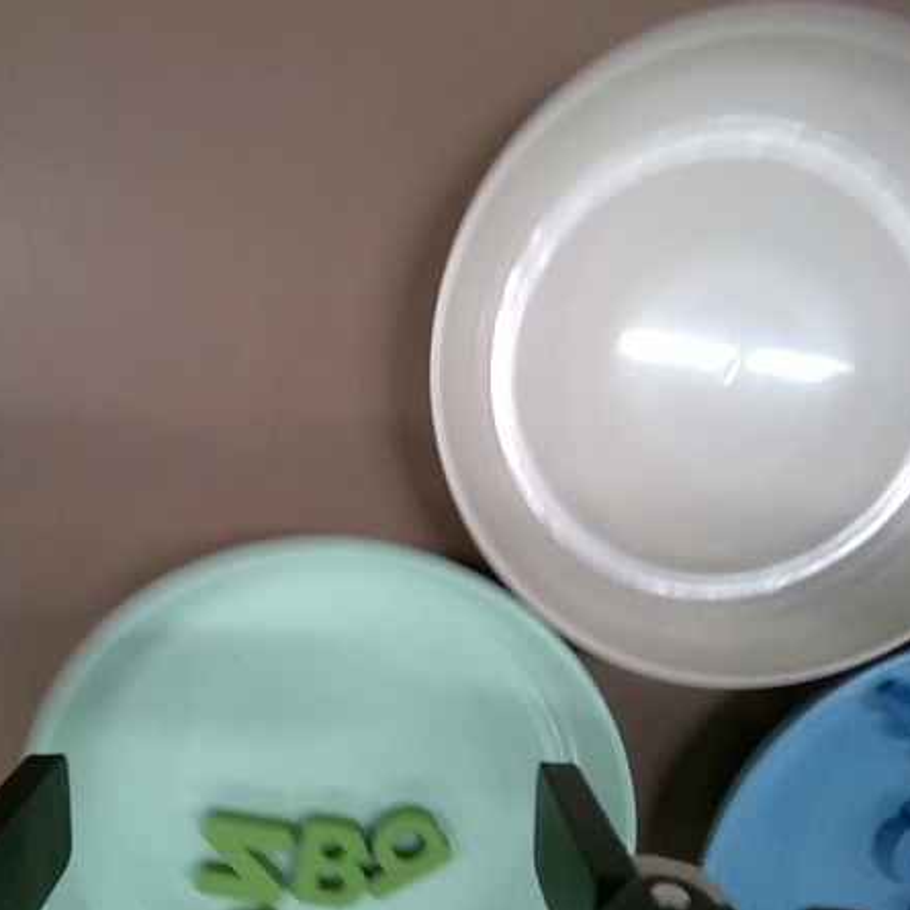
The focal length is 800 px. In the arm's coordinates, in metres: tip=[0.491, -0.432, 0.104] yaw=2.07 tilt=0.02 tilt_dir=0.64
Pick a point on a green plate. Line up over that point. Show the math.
Green plate: pixel (313, 690)
Going straight down, the gripper lands at: (322, 651)
Error right in the picture ≈ -0.003 m
Error up in the picture ≈ -0.014 m
Picture right, in the arm's axes = (cos(yaw), sin(yaw)) = (cos(2.07), sin(2.07)) = (-0.479, 0.878)
Picture up, in the arm's axes = (-sin(yaw), cos(yaw)) = (-0.878, -0.479)
Move = error right · picture right + error up · picture up = -0.003 · (-0.479, 0.878) + (-0.014) · (-0.878, -0.479) = (0.014, 0.004) m
New position = tip + move = (0.491, -0.432) + (0.014, 0.004) = (0.505, -0.428) m
Length of the move = √(0.014² + 0.004²) = 0.015 m
Lined up before moving (within 0.02 m)? 0.015 < 0.02, so yes
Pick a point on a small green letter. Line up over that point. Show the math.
Small green letter: pixel (410, 843)
Going straight down, the gripper lands at: (322, 651)
Error right in the picture ≈ 0.029 m
Error up in the picture ≈ -0.070 m
Picture right, in the arm's axes = (cos(yaw), sin(yaw)) = (cos(2.07), sin(2.07)) = (-0.479, 0.878)
Picture up, in the arm's axes = (-sin(yaw), cos(yaw)) = (-0.878, -0.479)
Move = error right · picture right + error up · picture up = 0.029 · (-0.479, 0.878) + (-0.070) · (-0.878, -0.479) = (0.048, 0.059) m
New position = tip + move = (0.491, -0.432) + (0.048, 0.059) = (0.539, -0.373) m
Length of the move = √(0.048² + 0.059²) = 0.076 m
Lined up before moving (within 0.02 m)? 0.076 ≥ 0.02, so no
